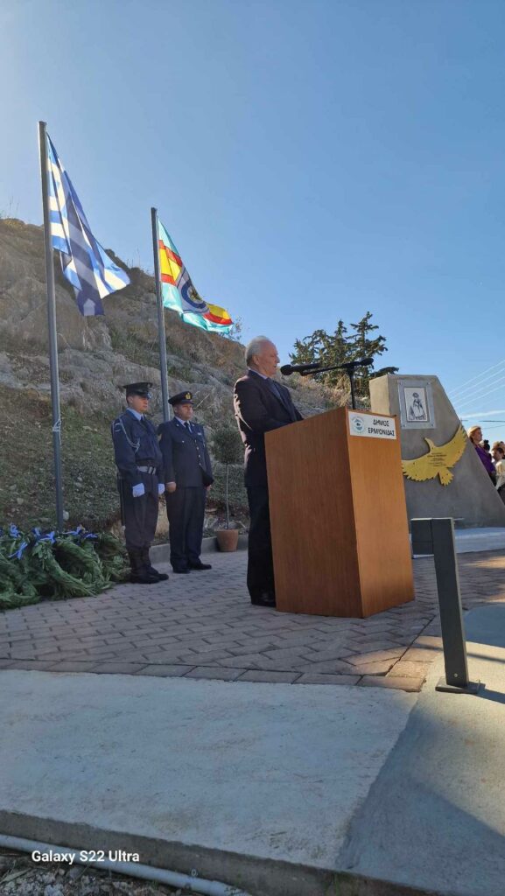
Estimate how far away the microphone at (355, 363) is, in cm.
409.0
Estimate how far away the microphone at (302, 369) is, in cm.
382.4
